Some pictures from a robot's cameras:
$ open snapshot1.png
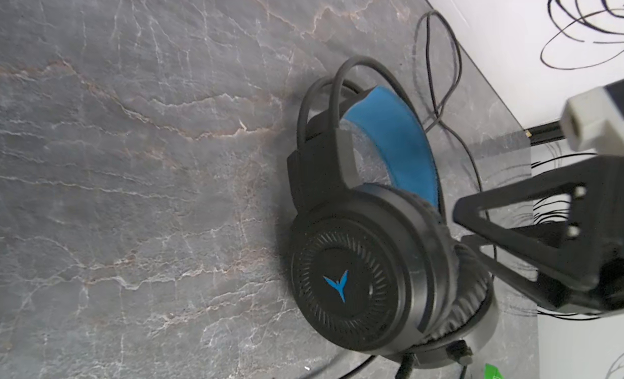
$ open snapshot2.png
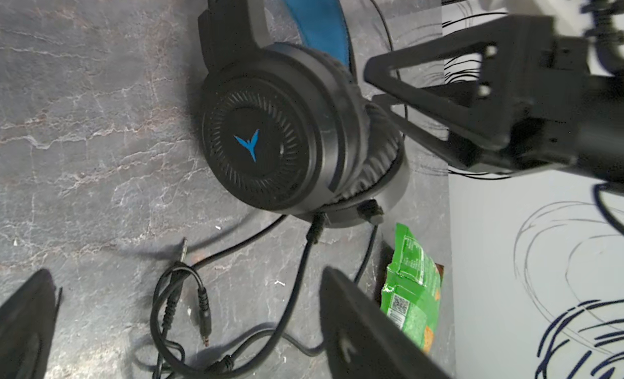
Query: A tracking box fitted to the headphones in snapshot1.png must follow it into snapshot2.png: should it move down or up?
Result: Up
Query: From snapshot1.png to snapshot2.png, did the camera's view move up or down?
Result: Down
